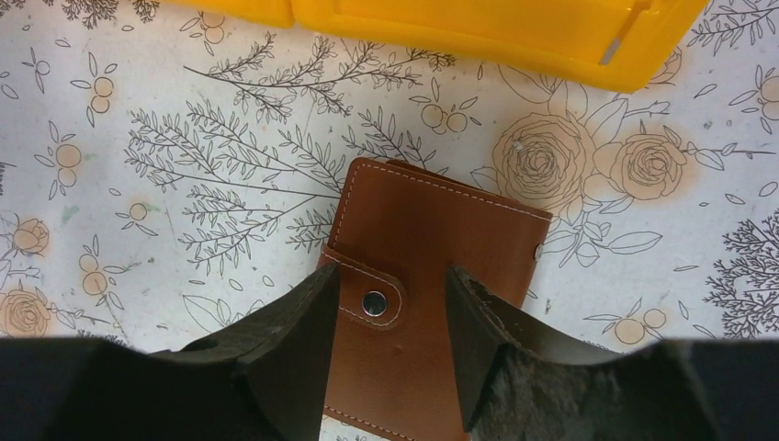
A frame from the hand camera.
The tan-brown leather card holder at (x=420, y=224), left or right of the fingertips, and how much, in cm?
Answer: 1.1 cm to the right, approximately.
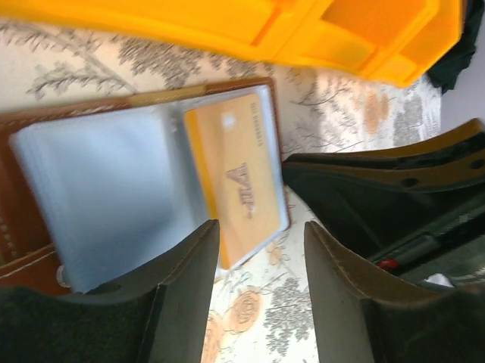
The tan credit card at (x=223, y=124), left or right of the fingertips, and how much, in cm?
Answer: 2.0 cm to the left, approximately.
